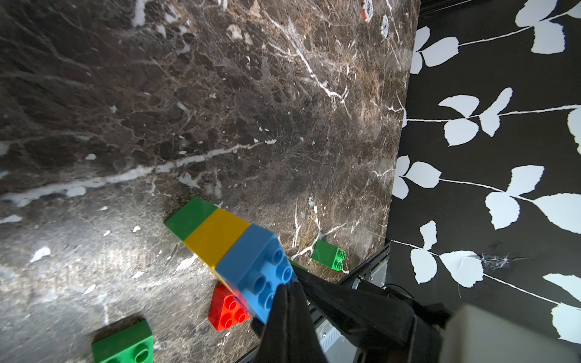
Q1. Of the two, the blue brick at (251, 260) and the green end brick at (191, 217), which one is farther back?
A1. The green end brick.

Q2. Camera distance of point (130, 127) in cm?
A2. Around 13.7 cm.

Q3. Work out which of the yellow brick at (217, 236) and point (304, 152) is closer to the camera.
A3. The yellow brick at (217, 236).

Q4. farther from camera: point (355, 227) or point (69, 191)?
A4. Point (355, 227).

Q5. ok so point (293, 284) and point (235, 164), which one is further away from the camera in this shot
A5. Point (235, 164).

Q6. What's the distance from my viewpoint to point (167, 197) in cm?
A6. Around 16.0 cm.

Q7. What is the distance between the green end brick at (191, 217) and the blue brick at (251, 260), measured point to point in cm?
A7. Around 7.3 cm.

